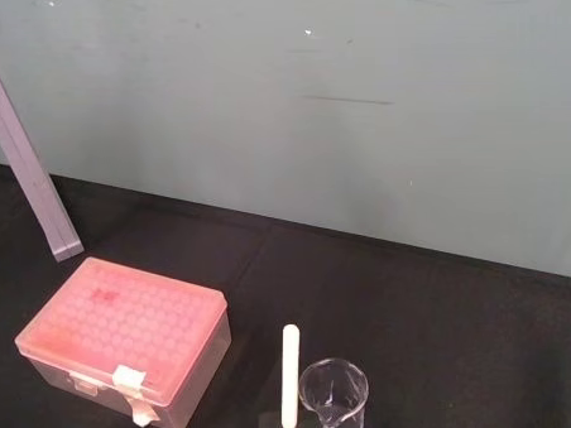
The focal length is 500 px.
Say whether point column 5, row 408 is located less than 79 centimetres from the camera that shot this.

Yes

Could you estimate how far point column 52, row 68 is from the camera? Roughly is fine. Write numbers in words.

Eighty-three centimetres

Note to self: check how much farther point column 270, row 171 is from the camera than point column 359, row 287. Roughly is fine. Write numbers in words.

Forty-one centimetres

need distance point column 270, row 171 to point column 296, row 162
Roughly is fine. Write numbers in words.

Five centimetres

